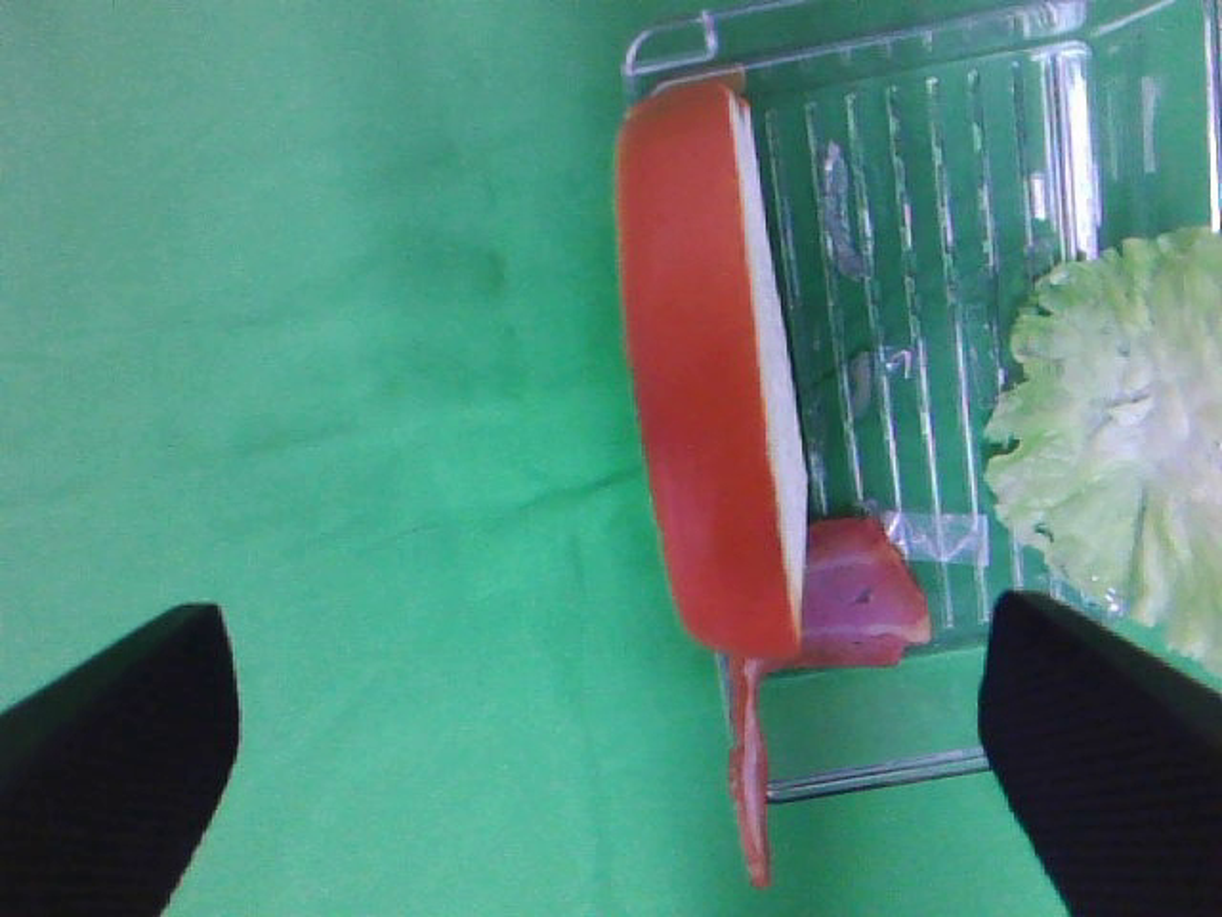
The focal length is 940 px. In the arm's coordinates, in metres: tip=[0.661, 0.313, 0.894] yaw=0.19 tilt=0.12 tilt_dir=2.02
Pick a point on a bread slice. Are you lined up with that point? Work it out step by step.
Bread slice: pixel (701, 304)
Where the gripper would land: (614, 387)
Offset right in the picture ≈ 0.013 m
Offset up in the picture ≈ 0.042 m
Picture right, in the arm's axes = (cos(yaw), sin(yaw)) = (cos(0.19), sin(0.19)) = (0.982, 0.189)
Picture up, in the arm's axes = (-sin(yaw), cos(yaw)) = (-0.189, 0.982)
Move = offset right × picture right + offset up × picture up = 0.013 × (0.982, 0.189) + 0.042 × (-0.189, 0.982) = (0.005, 0.044) m
Target = tip + move = (0.661, 0.313) + (0.005, 0.044) = (0.666, 0.357) m
Distance to move = √(0.005² + 0.044²) = 0.044 m
Lined up (within 0.02 m)? 0.044 ≥ 0.02, so no
